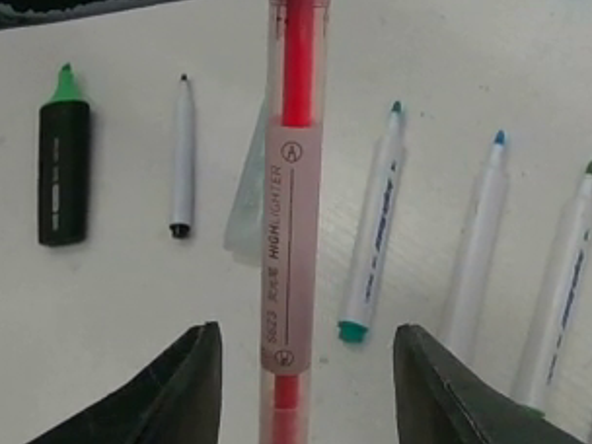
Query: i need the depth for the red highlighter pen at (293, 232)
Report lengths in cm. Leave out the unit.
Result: 13.2
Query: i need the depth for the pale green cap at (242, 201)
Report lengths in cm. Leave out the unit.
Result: 34.9
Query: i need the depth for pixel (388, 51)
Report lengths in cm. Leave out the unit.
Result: 36.6
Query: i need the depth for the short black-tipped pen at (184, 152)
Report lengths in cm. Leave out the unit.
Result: 37.4
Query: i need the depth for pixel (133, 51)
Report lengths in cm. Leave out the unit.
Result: 41.0
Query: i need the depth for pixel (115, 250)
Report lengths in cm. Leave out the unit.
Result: 37.1
